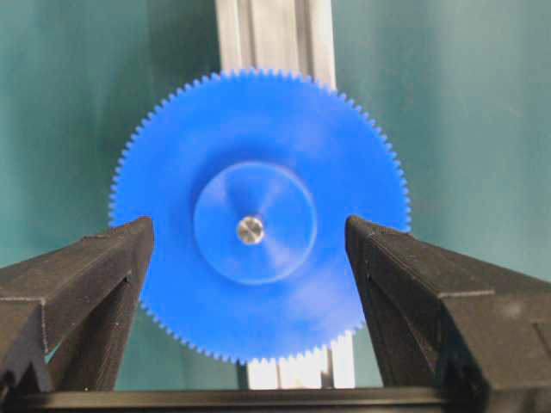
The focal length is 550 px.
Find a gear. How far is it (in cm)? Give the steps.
Pixel: (250, 169)
Edge pixels: (190, 346), (316, 85)
Span in the image = sqrt((316 - 190)^2 + (346 - 85)^2) = 290 px
Actual span ≈ 14.6 cm
Distance from the camera = focal length * actual span / span in the image = 550 * 14.6 / 290 = 27.7 cm
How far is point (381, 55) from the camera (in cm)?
30.4
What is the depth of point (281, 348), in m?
0.28
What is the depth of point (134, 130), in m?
0.32
